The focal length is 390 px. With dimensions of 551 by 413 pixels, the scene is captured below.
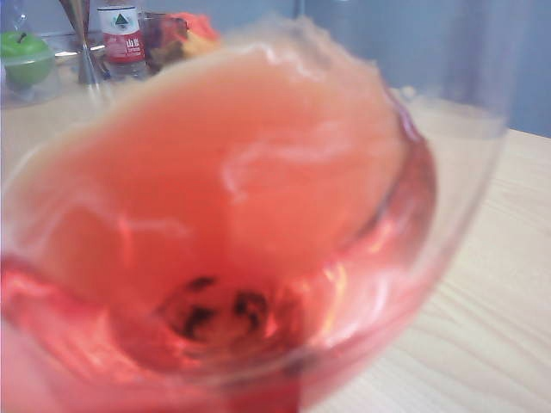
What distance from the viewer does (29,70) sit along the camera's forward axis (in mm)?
620

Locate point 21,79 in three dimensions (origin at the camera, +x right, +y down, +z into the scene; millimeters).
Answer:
(-410, -199, 620)

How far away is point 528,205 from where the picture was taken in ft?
1.147

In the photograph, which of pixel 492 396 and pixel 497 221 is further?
pixel 497 221

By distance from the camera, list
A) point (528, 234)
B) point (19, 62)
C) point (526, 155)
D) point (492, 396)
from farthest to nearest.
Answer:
point (19, 62), point (526, 155), point (528, 234), point (492, 396)

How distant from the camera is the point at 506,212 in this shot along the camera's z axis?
33.9 centimetres

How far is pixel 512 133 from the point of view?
52.0 cm

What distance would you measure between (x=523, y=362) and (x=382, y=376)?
7.5cm

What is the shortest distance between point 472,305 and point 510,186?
19.5cm

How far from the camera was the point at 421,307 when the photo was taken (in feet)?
0.778

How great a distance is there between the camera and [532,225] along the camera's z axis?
1.046 ft

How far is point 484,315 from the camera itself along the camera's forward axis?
0.762ft

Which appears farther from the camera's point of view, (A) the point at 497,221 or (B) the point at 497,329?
(A) the point at 497,221

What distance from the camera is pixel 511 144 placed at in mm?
487

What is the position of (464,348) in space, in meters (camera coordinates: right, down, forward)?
(0.099, 0.076, 0.211)

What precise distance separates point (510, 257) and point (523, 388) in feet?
0.379

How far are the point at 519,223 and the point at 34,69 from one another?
699 millimetres

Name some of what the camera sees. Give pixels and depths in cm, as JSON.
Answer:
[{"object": "bottle", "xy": [121, 39], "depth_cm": 68.7}, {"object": "green apple", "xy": [26, 59], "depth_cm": 61.2}]
